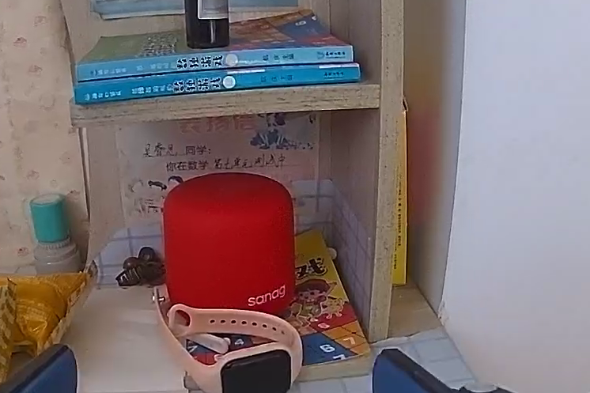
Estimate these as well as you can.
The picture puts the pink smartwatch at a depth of 29.3 cm.
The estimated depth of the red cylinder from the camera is 31.9 cm.
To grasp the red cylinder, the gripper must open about 7.4 cm.
